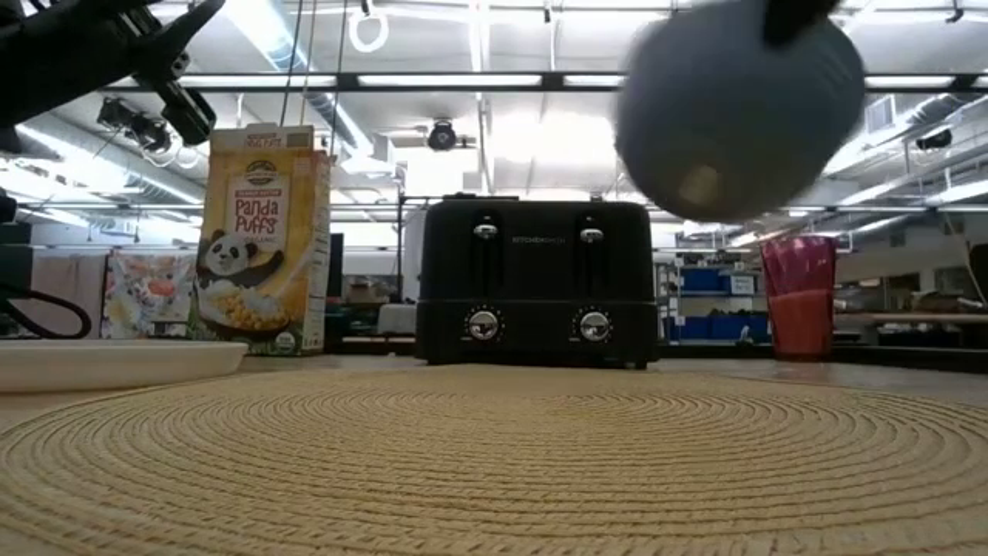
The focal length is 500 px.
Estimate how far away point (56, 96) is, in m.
0.38
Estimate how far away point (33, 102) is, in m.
0.38
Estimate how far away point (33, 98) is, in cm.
37.7
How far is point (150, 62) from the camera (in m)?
0.39
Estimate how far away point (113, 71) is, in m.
0.38
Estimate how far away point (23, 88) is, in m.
0.37
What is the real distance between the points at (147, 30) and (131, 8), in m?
0.02
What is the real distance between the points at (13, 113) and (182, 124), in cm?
11.5
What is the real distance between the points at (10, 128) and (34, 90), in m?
0.05
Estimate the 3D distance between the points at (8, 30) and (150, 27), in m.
0.10
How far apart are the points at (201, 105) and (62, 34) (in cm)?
10.8
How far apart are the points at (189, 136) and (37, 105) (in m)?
0.10
